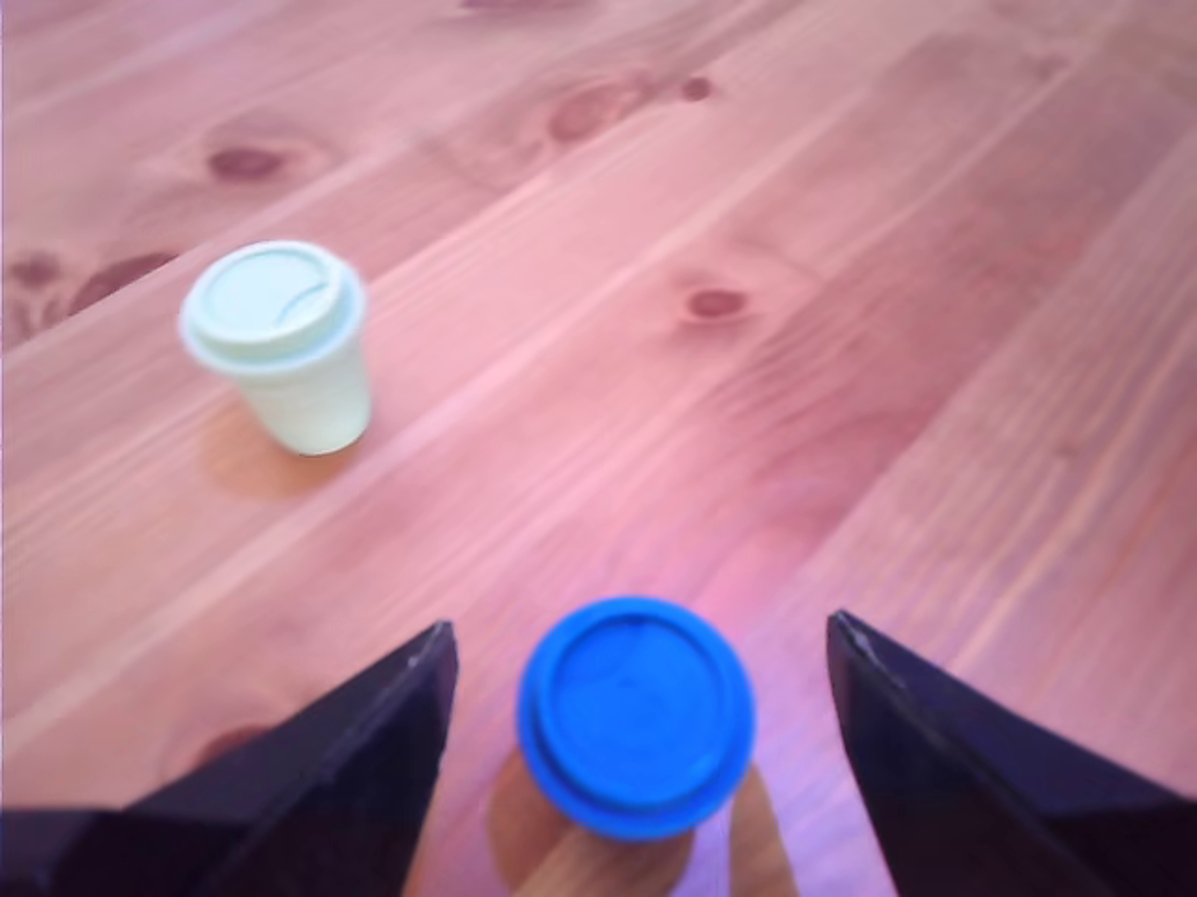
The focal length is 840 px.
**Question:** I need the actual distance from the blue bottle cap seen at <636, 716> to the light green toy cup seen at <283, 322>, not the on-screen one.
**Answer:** About 105 millimeters

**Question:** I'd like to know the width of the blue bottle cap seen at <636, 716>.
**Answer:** About 36 millimeters

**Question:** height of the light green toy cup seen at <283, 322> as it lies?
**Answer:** About 43 millimeters

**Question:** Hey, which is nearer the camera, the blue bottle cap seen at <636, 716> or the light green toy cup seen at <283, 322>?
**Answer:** The blue bottle cap

